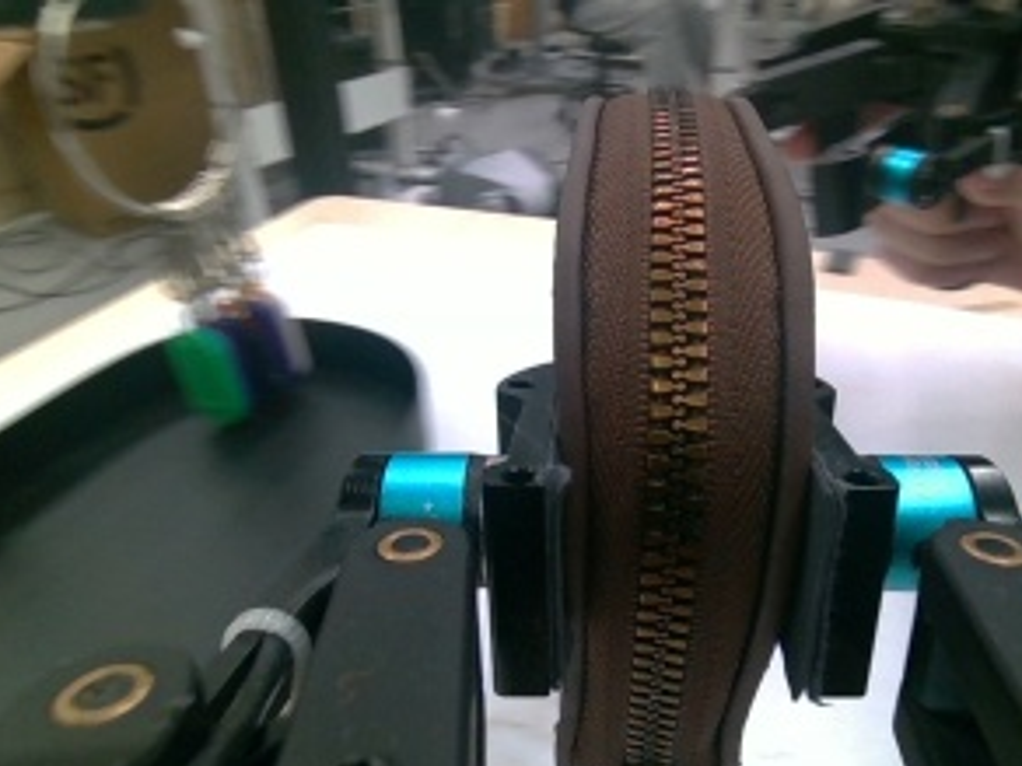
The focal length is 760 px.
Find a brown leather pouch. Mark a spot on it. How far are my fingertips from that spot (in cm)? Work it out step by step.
Where the fingertips would meet: pixel (656, 470), depth ≈ 11.4 cm
Brown leather pouch: pixel (680, 236), depth ≈ 8.4 cm
Ahead = object depth - fingertip depth = 8.4 - 11.4 = -3.0 cm
Right of the fingertips ≈ 0.0 cm
Down from the fingertips ≈ -2.8 cm
Straight-line distance = √(ahead² + right² + down²) = √((-3.0)² + 0.0² + (-2.8)²) = 4.1 cm
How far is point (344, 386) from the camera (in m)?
0.374
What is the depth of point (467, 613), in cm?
6.5
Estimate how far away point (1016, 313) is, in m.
0.465
